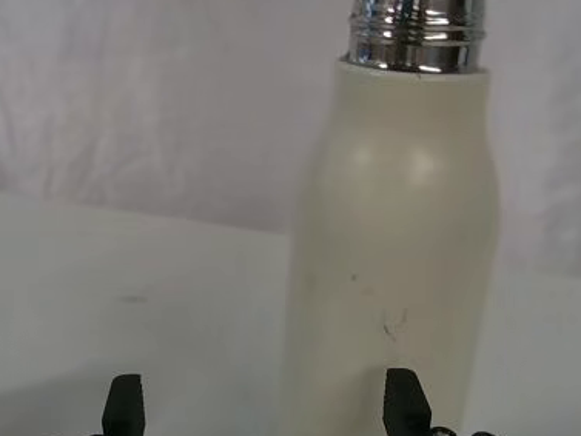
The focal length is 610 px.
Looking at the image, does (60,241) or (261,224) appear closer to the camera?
(60,241)

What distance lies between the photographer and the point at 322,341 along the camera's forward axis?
0.205 meters

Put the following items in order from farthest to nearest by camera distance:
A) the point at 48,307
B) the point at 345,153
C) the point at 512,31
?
the point at 512,31 > the point at 48,307 > the point at 345,153

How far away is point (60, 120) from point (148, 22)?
15.6 cm

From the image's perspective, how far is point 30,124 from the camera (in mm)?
667

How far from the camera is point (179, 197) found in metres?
0.655

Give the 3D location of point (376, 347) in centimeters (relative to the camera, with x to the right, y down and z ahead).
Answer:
(2.7, 4.1, 19.8)

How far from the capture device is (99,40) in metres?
0.616

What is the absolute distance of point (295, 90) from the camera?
23.10 inches

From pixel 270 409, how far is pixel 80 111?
43.6 centimetres

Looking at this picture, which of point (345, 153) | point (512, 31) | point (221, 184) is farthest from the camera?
point (221, 184)

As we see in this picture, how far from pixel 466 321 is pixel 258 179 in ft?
1.440

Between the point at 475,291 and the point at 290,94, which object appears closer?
the point at 475,291

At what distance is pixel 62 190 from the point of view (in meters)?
0.687

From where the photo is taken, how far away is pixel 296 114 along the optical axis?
59.5cm

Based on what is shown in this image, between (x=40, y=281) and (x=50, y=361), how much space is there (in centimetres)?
11.1

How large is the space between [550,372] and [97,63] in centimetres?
50.5

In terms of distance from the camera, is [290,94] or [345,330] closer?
[345,330]

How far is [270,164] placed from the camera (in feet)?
2.029

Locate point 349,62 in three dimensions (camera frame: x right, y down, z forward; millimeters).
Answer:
(18, -48, 187)

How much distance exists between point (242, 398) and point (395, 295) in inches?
7.40

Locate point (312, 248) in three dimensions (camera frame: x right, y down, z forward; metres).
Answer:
(0.007, 0.010, 0.201)

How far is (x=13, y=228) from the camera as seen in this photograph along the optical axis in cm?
54.9
